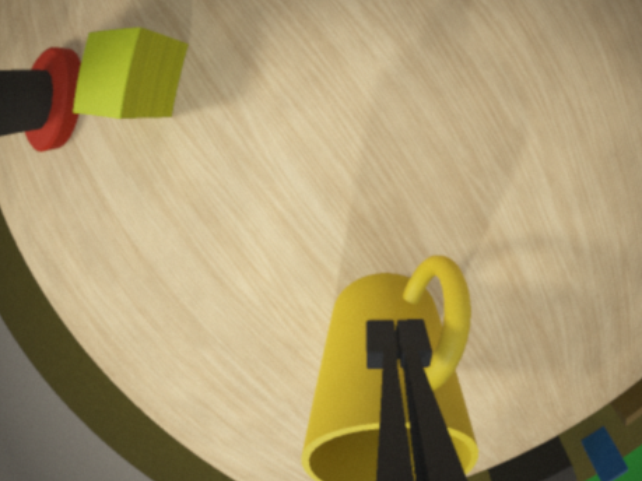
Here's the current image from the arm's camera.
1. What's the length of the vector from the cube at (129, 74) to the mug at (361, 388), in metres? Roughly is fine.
0.18 metres
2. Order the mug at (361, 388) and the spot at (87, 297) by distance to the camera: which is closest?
the mug at (361, 388)
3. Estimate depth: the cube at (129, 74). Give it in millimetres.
119 millimetres
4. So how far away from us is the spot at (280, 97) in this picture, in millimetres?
158 millimetres
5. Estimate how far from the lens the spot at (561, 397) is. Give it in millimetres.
200 millimetres
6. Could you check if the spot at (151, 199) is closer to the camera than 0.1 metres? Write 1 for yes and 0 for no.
0
